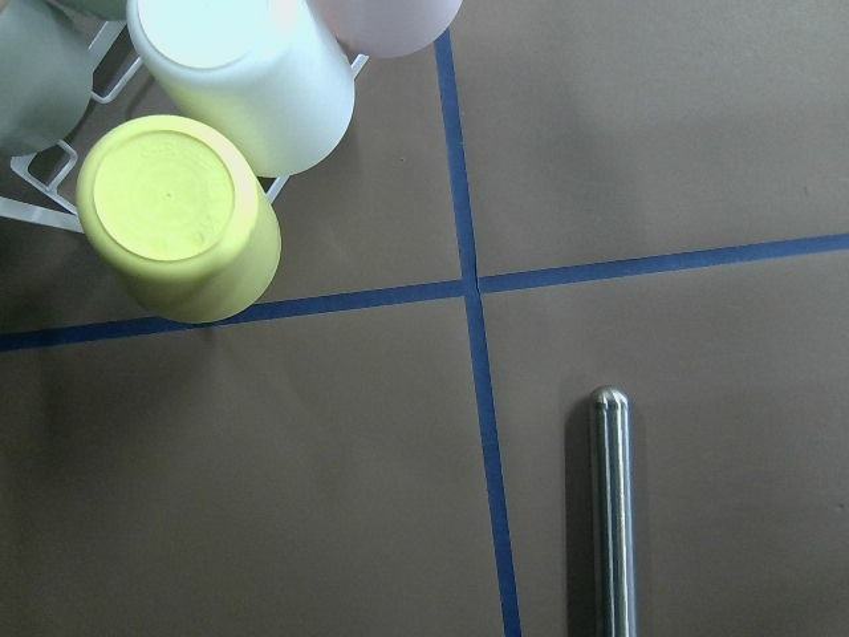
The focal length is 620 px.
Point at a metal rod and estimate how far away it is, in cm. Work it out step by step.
Location: (612, 418)
Edges: (600, 512), (633, 511)
Size in pixels = √((633 - 600)² + (512 - 511)²) = 33 px
Real size ≈ 1.9 cm
Distance = focal length × real size / size in pixels = 620 × 1.9 / 33 = 35.7 cm
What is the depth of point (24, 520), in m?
0.360
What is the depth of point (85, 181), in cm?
19.8
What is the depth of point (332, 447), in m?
0.363
